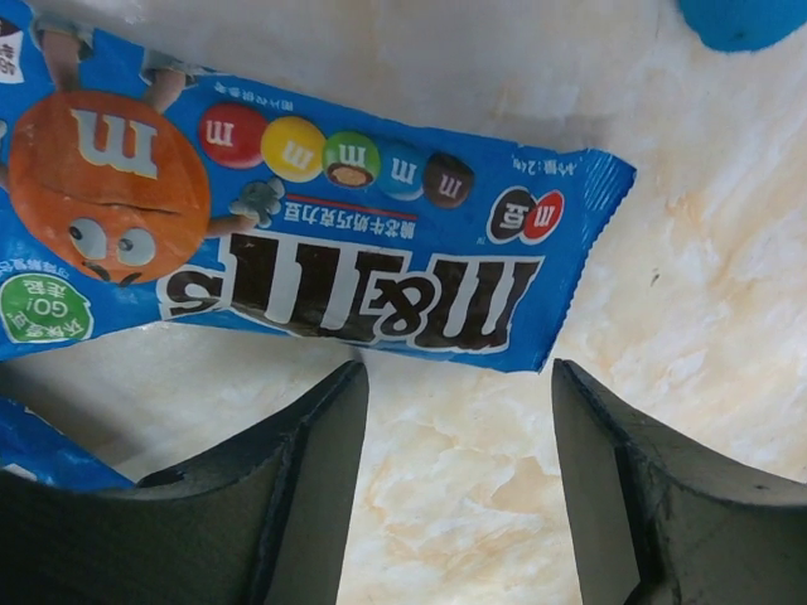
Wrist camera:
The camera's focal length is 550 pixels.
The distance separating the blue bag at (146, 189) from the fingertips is 9 centimeters.
